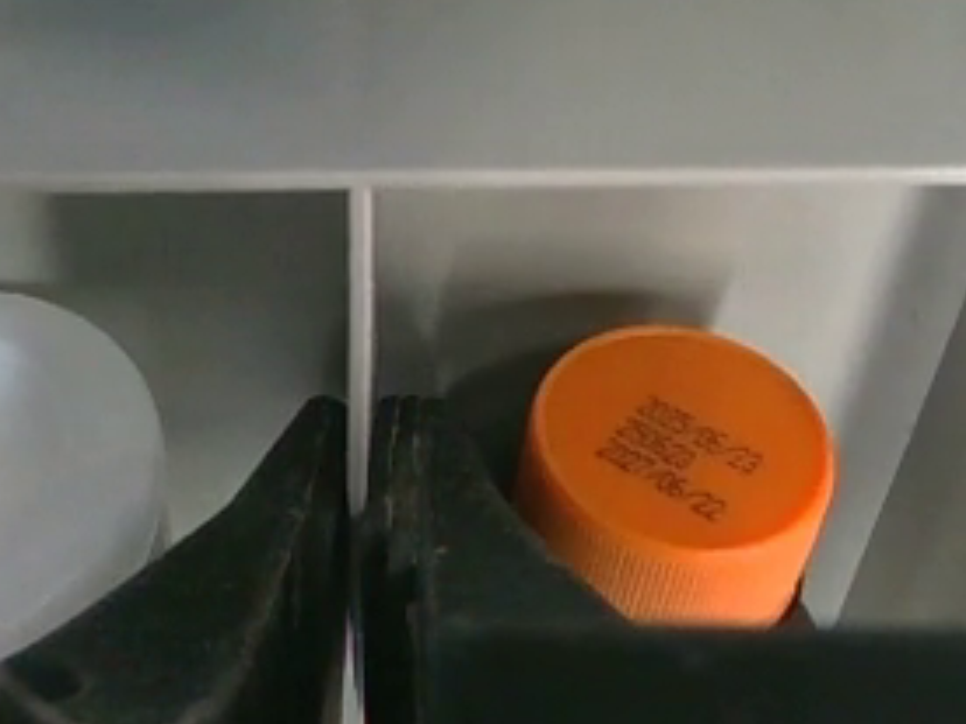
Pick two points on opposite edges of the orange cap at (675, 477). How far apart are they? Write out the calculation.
Actual size ≈ 3.0 cm
Edges: (530, 429), (822, 526)
Size in pixels = √((822 - 530)² + (526 - 429)²) = 308 px
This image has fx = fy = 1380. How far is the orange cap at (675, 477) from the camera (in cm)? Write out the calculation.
Depth = focal length · actual size / size in pixels = 1380 · 3.0 / 308 = 13.4 cm
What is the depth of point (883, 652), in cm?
3.4
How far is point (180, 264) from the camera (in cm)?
14.9
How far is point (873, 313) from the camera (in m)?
0.166
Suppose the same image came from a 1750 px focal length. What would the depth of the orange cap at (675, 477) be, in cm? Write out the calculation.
Depth = focal length · actual size / size in pixels = 1750 · 3.0 / 308 = 17.0 cm
